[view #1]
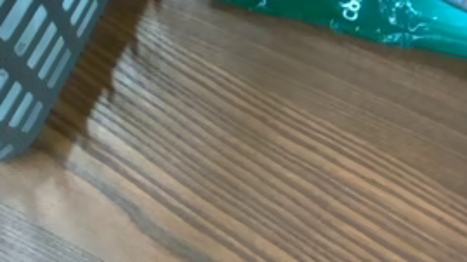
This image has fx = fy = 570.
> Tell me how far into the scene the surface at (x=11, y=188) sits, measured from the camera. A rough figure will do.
Around 0.38 m.
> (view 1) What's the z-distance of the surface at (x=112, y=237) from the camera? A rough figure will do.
Around 0.37 m.
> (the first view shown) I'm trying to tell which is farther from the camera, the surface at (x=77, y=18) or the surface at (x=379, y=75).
The surface at (x=379, y=75).
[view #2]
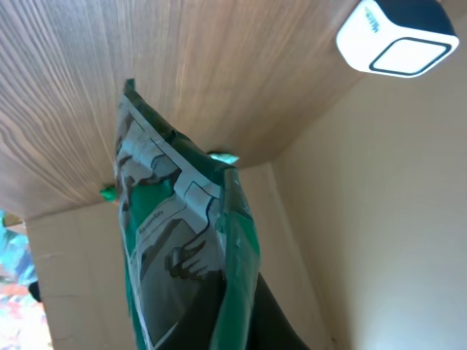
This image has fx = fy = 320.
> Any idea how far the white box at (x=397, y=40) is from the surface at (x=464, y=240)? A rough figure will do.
Around 0.34 m.
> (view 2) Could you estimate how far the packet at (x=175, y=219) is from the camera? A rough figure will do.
Around 0.12 m.
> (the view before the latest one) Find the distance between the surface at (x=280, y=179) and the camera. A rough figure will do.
Around 0.38 m.
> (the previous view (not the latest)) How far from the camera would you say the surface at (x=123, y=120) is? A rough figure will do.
Around 0.39 m.
